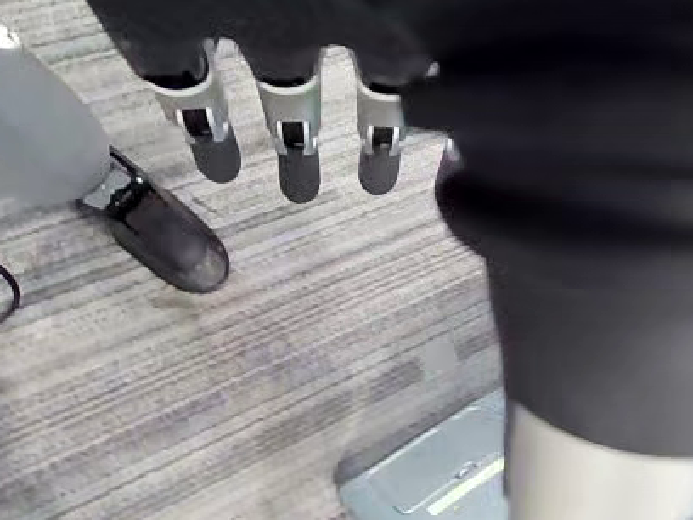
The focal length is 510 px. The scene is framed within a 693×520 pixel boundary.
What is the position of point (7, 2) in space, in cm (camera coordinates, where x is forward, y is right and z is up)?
(47.4, -30.3, 23.0)

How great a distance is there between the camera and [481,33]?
0.067 metres

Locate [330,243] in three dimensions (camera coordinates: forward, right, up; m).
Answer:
(0.566, -0.018, 0.017)

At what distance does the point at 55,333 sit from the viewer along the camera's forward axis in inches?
18.88

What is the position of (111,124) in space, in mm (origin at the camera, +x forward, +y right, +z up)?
(500, -224, 128)

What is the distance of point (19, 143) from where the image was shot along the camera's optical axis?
0.264 metres

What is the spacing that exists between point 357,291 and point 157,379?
226 millimetres

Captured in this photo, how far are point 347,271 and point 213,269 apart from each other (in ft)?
0.488

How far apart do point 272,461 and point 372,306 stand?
0.653 ft

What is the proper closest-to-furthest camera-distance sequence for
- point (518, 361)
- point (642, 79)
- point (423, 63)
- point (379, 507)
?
point (642, 79) → point (518, 361) → point (423, 63) → point (379, 507)

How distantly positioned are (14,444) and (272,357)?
24.4cm

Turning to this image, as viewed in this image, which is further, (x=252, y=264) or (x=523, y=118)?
(x=252, y=264)

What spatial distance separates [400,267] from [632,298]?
520mm

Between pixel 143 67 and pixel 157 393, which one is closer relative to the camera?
pixel 143 67

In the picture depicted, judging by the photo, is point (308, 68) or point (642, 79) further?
point (308, 68)

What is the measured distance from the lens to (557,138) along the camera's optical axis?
6.7cm

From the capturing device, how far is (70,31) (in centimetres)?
49.1

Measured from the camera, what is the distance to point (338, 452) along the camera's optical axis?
1.856ft

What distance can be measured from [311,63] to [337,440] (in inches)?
19.82

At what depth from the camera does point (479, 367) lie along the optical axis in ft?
2.051

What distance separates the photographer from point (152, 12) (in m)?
0.092

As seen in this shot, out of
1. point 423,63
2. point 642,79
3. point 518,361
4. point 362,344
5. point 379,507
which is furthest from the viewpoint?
point 362,344

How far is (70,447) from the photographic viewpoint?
0.480m
